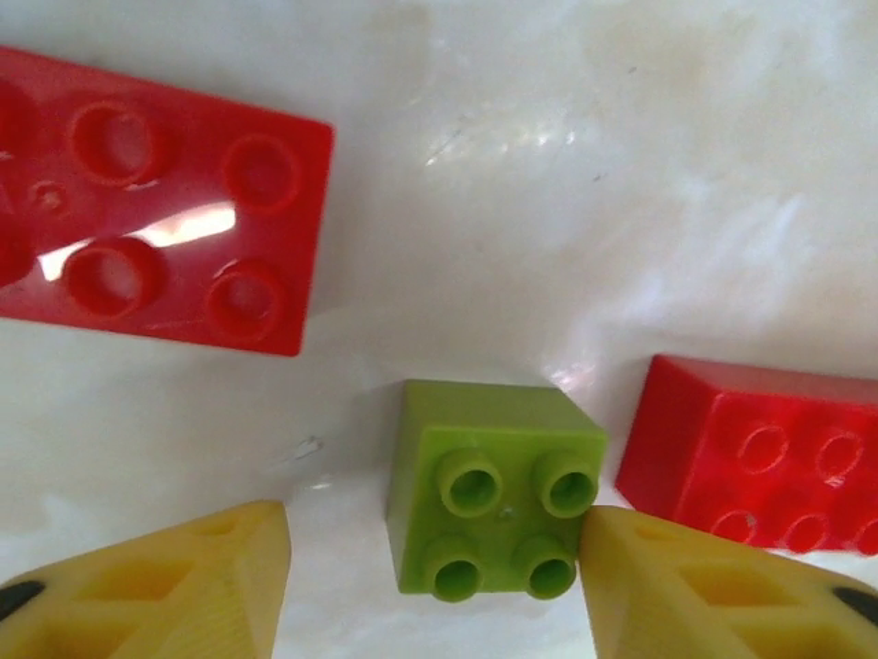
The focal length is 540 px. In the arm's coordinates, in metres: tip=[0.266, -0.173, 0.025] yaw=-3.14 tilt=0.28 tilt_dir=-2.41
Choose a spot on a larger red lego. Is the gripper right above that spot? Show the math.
Larger red lego: pixel (162, 206)
Spot straight below the gripper: (434, 531)
Gap right in the image ≈ -0.035 m
Gap up in the image ≈ 0.056 m
Image right, in the arm's axes = (cos(yaw), sin(yaw)) = (cos(-3.14), sin(-3.14)) = (-1.000, -0.002)
Image up, in the arm's axes = (-sin(yaw), cos(yaw)) = (0.002, -1.000)
Move = gap right · image right + gap up · image up = -0.035 · (-1.000, -0.002) + 0.056 · (0.002, -1.000) = (0.035, -0.056) m
Goal = tip + move = (0.266, -0.173) + (0.035, -0.056) = (0.301, -0.229) m
Distance to move = √(0.035² + (-0.056)²) = 0.066 m
Lined up (within 0.02 m)? 0.066 ≥ 0.02, so no
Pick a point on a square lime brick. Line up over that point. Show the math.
Square lime brick: pixel (495, 463)
Spot straight below the gripper: (434, 531)
Gap right in the image ≈ 0.009 m
Gap up in the image ≈ 0.015 m
Image right, in the arm's axes = (cos(yaw), sin(yaw)) = (cos(-3.14), sin(-3.14)) = (-1.000, -0.002)
Image up, in the arm's axes = (-sin(yaw), cos(yaw)) = (0.002, -1.000)
Move = gap right · image right + gap up · image up = 0.009 · (-1.000, -0.002) + 0.015 · (0.002, -1.000) = (-0.009, -0.015) m
Goal = tip + move = (0.266, -0.173) + (-0.009, -0.015) = (0.257, -0.188) m
Distance to move = √((-0.009)² + (-0.015)²) = 0.017 m
Lined up to begin with (within 0.02 m)? 0.017 < 0.02, so yes
